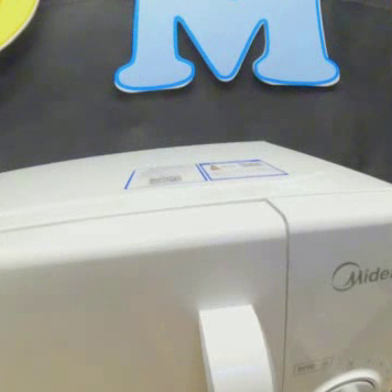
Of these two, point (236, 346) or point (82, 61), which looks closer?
point (236, 346)

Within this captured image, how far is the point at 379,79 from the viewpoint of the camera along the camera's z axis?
1.786 ft

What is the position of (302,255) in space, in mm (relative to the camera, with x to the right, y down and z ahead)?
(40, 25, 127)

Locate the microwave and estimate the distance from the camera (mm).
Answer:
[69, 317], 122 mm

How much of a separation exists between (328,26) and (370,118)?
20.3 cm

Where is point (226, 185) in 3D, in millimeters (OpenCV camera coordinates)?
(14, -6, 171)

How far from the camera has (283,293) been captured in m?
0.130

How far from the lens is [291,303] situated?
0.131 m

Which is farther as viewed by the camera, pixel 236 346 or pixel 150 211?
pixel 150 211

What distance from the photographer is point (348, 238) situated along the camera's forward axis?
0.415ft

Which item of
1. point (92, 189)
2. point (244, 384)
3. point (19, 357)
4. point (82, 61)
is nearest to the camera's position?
point (244, 384)

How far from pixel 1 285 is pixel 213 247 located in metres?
0.084

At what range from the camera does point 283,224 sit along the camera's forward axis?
0.125 metres

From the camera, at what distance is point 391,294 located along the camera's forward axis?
0.137 metres

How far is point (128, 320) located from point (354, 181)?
13.2 centimetres

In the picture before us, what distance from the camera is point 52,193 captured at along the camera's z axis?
0.187 metres

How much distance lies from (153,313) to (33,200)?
10.2 cm

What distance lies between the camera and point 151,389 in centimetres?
13.3
